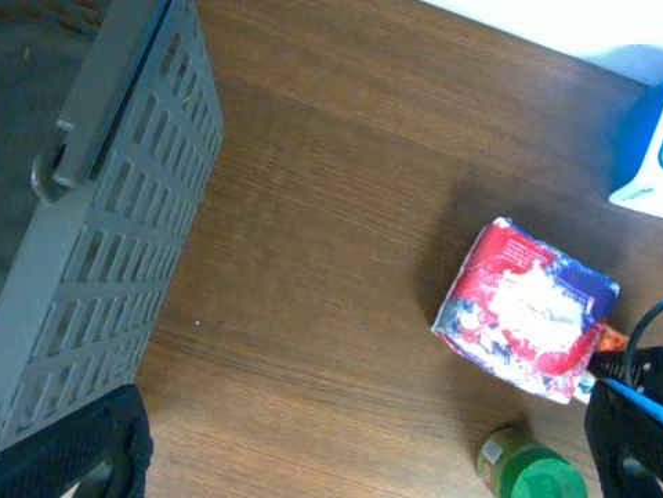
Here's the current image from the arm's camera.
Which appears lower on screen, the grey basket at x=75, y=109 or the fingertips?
the fingertips
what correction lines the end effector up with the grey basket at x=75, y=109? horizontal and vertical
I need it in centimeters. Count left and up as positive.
[11.1, 4.6]
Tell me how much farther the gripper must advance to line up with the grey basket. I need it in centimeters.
10.3
